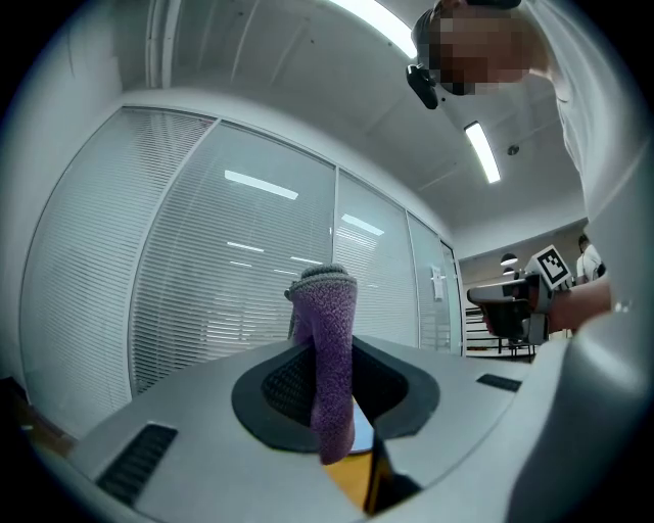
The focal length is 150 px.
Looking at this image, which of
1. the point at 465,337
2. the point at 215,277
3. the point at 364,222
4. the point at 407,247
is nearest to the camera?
the point at 215,277

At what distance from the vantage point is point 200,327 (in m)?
0.567

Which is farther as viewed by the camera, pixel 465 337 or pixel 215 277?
pixel 465 337

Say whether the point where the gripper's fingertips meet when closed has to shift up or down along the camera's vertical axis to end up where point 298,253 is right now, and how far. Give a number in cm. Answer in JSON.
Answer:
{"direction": "up", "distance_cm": 8.8}

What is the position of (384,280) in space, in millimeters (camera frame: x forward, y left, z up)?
(1281, -472, -181)

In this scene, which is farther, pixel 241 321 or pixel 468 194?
pixel 468 194

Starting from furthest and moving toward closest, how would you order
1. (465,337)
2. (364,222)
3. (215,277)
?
(465,337) → (364,222) → (215,277)

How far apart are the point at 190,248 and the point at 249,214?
37.7 centimetres

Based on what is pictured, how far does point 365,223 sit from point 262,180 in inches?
35.31

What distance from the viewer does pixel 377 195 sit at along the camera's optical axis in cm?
157.1

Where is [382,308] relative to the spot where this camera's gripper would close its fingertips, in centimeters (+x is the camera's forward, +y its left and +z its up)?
(107.6, -42.1, -35.1)

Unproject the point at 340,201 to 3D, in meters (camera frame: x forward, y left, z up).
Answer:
(1.238, -0.091, 0.483)

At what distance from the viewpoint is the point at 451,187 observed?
2.584m

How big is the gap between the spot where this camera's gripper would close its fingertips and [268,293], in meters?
0.769

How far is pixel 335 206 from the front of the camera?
1177 millimetres

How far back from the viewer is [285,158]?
1.059 metres

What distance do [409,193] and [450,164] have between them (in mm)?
1253

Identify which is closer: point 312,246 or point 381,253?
point 312,246

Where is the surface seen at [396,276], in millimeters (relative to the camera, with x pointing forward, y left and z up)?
(1390, -636, -161)

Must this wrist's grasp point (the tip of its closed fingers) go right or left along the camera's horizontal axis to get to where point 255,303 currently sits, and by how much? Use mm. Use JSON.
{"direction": "left", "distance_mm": 393}

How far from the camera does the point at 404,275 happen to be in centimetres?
146.4

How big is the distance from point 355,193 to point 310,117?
105.3cm

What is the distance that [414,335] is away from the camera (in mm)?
1347

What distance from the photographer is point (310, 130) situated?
1282 millimetres

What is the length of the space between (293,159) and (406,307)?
1653mm

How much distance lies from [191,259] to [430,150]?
3335mm

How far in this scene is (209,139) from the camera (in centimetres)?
74.9
